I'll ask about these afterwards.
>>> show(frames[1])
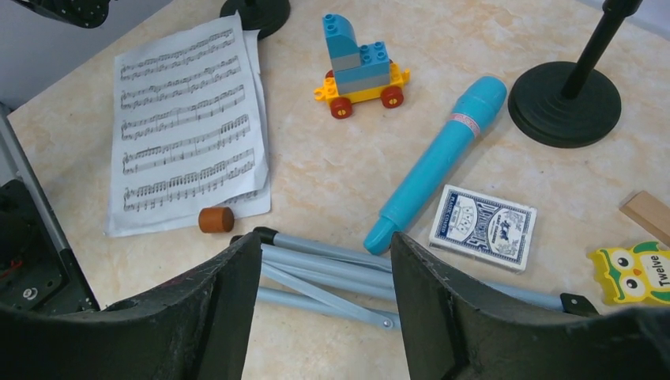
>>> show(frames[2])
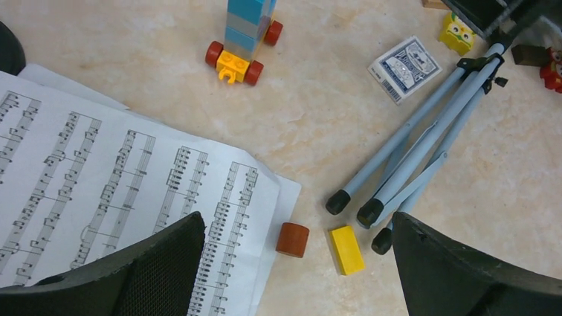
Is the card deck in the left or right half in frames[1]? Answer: right
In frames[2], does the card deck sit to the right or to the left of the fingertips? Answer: right
